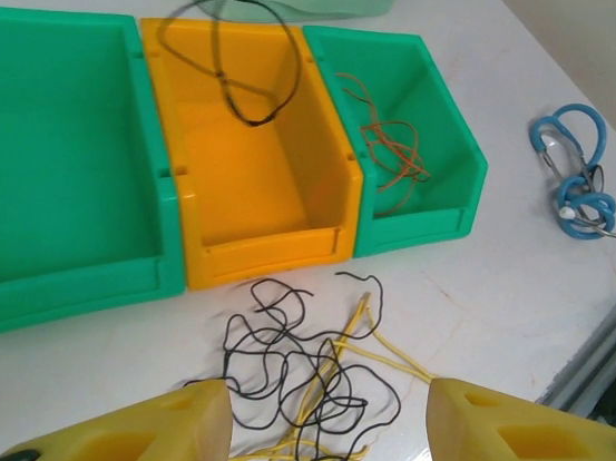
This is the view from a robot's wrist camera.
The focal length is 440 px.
Looking at the spot at (304, 255) and the spot at (434, 324), what sits nearer the lens is the spot at (304, 255).
The photo places the empty green bin @ (54, 162) at a depth of 0.310 meters.
The scene depth at the orange bin @ (265, 184) is 0.360 meters.
For the spot at (254, 445) versus the spot at (609, 305), the deeper object is the spot at (609, 305).
From the orange bin @ (265, 184) to the empty green bin @ (54, 162) it is 0.152 meters.
